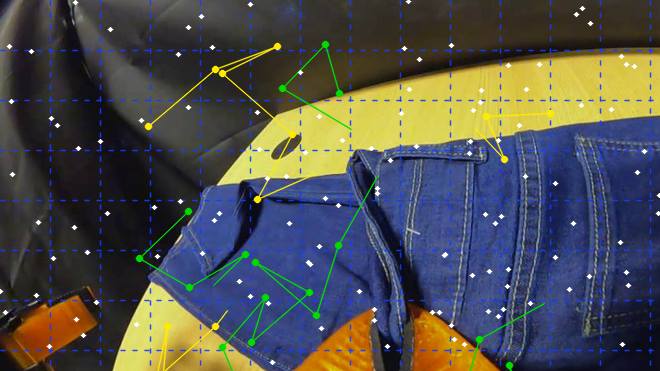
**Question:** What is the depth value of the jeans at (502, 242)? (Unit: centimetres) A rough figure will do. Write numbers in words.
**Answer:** twelve centimetres

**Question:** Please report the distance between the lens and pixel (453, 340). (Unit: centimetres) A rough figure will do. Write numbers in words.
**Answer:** ten centimetres

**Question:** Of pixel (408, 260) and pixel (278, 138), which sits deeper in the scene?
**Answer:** pixel (278, 138)

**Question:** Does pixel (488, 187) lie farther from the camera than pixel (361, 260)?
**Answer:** no

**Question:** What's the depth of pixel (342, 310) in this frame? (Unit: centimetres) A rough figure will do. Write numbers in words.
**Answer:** sixteen centimetres

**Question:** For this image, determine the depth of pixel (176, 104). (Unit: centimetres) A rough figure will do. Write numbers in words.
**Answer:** fifty-nine centimetres

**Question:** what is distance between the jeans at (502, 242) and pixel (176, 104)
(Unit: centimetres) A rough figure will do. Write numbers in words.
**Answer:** sixty-nine centimetres

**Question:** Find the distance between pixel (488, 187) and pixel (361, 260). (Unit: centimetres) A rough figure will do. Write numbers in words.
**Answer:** nine centimetres

